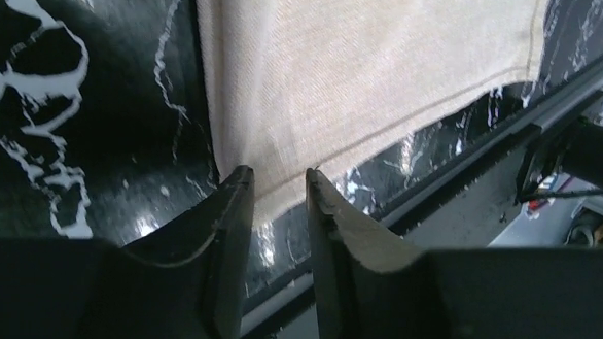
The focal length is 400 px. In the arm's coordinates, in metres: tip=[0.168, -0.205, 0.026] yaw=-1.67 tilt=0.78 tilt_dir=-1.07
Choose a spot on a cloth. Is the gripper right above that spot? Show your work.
Cloth: pixel (368, 1)
Where the gripper would land: (256, 160)
Gap right in the image ≈ 0.060 m
Gap up in the image ≈ 0.056 m
Image right, in the arm's axes = (cos(yaw), sin(yaw)) = (cos(-1.67), sin(-1.67)) = (-0.099, -0.995)
Image up, in the arm's axes = (-sin(yaw), cos(yaw)) = (0.995, -0.099)
Move = gap right × image right + gap up × image up = 0.060 × (-0.099, -0.995) + 0.056 × (0.995, -0.099) = (0.050, -0.065) m
Target = tip + move = (0.168, -0.205) + (0.050, -0.065) = (0.218, -0.270) m
Distance to move = √(0.050² + (-0.065)²) = 0.082 m
Lined up (within 0.02 m)? 0.082 ≥ 0.02, so no
